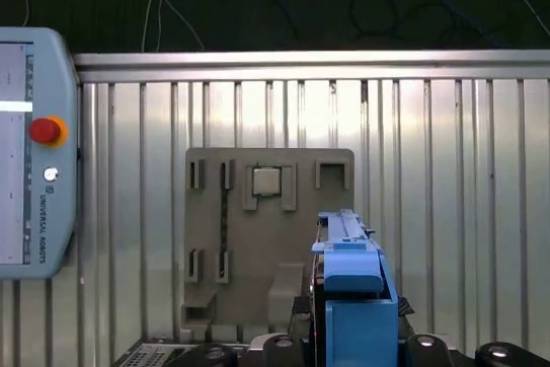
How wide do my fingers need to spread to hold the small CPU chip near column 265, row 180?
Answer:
About 1.3 in
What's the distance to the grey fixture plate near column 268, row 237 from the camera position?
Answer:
About 19.5 in
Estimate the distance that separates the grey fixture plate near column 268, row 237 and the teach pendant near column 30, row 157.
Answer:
About 11.7 in
